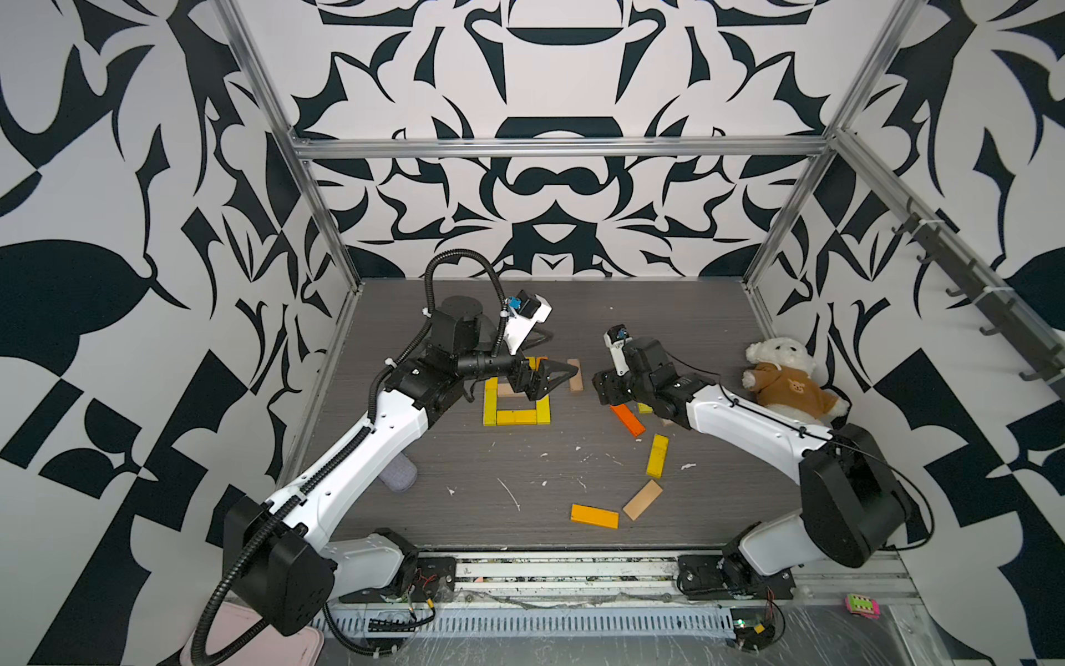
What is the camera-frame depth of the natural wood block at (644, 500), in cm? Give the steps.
Opposite edges: (628, 515), (659, 484)
Physical span ≈ 8.9 cm
Apparent span = √((659 - 628)² + (515 - 484)²) = 44 px
Focal length ≈ 420 px
Depth = focal length × physical span / apparent span = 420 × 8.9 / 44 = 85.0 cm
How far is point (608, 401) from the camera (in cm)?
81.7
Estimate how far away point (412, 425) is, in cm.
50.3
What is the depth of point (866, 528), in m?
0.443
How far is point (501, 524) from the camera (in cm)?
82.0
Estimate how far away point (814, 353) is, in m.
1.014
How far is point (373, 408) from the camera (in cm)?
49.8
